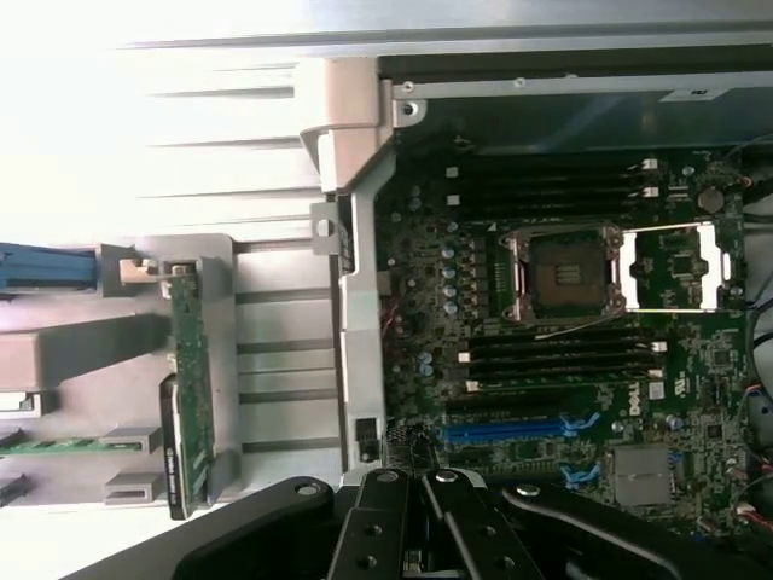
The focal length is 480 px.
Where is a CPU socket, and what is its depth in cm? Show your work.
Pixel: (564, 265)
Edges: (514, 275), (620, 272)
Size in the image = √((620 − 514)² + (275 − 272)²) = 106 px
True size ≈ 8.1 cm
Depth = focal length × true size ÷ size in the image = 480 × 8.1 ÷ 106 = 36.7 cm
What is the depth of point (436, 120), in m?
0.267
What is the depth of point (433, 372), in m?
0.363
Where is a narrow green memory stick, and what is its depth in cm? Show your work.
Pixel: (186, 389)
Edges: (176, 264), (193, 509)
Size in the image = √((193 − 176)² + (509 − 264)²) = 246 px
True size ≈ 16.0 cm
Depth = focal length × true size ÷ size in the image = 480 × 16.0 ÷ 246 = 31.2 cm
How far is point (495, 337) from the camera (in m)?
0.361
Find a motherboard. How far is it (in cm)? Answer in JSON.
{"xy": [562, 290], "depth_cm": 36.2}
